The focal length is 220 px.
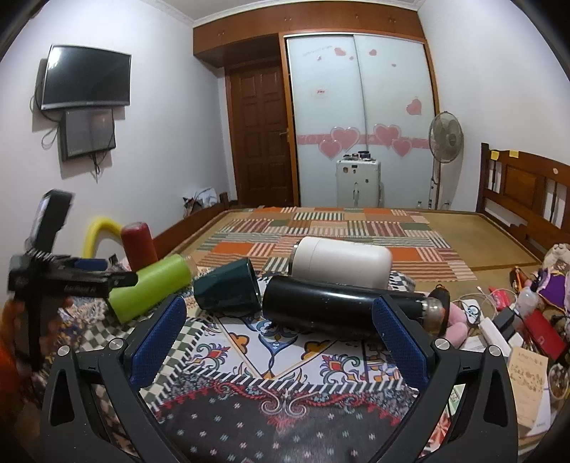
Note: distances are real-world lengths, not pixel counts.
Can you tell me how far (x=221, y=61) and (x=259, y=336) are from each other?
3014 mm

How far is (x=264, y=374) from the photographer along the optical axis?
0.641 feet

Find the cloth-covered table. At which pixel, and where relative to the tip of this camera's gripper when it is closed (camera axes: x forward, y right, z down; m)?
(285,402), offset (0.032, 0.006, 0.118)

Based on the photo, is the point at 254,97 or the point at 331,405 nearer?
the point at 331,405

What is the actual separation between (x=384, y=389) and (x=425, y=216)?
1.246 m

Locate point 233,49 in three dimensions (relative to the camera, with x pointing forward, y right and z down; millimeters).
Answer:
(1774, -502, -2095)

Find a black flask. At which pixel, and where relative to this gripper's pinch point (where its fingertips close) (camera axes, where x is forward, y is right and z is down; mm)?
[331,306], offset (87, 54, 37)

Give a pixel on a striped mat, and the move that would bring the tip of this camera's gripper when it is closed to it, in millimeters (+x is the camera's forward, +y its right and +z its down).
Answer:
(321,228), offset (921, 205, -74)

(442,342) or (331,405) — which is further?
(331,405)

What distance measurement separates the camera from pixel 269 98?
7.752 ft

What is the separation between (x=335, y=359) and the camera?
0.207 m

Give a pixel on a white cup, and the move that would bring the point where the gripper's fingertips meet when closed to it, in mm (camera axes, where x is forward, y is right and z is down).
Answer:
(342, 262), offset (136, 79, -4)

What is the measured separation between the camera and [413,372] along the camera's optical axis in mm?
61

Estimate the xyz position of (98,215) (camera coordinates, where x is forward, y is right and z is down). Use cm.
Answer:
(101.0, -109.7, -12.6)

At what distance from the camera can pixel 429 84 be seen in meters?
1.384

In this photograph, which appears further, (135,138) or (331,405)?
(135,138)

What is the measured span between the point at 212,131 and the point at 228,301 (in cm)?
260.8

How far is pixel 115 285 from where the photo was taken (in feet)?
0.610

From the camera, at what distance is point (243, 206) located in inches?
113.78

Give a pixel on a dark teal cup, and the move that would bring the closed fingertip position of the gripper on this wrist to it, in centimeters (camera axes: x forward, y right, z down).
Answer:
(228,287), offset (14.3, -6.5, 2.9)

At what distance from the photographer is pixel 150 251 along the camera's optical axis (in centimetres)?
34.8

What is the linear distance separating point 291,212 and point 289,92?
1296mm
